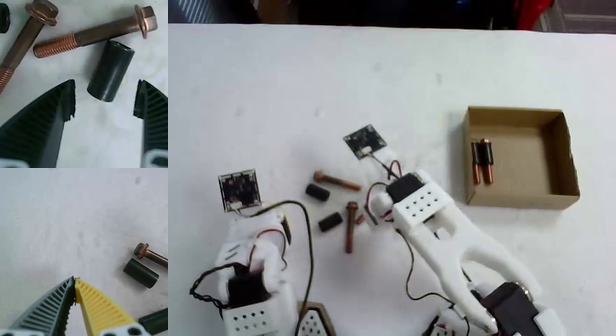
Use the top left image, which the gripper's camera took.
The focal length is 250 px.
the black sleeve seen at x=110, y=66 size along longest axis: 3cm
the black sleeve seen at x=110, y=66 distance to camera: 14cm
